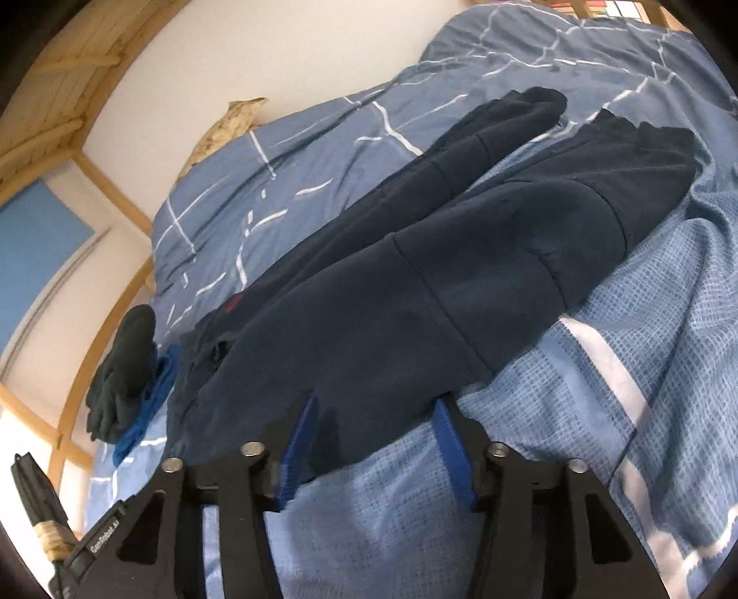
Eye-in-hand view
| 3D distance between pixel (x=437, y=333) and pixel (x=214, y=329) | 0.258 metres |
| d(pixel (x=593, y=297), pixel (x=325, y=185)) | 0.398 metres |
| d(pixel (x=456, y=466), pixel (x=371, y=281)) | 0.080 metres |
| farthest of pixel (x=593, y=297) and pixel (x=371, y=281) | pixel (x=371, y=281) |
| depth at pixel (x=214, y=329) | 0.275 metres |
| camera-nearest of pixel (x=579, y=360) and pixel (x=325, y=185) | pixel (x=579, y=360) |
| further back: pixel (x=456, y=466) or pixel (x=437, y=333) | pixel (x=437, y=333) |
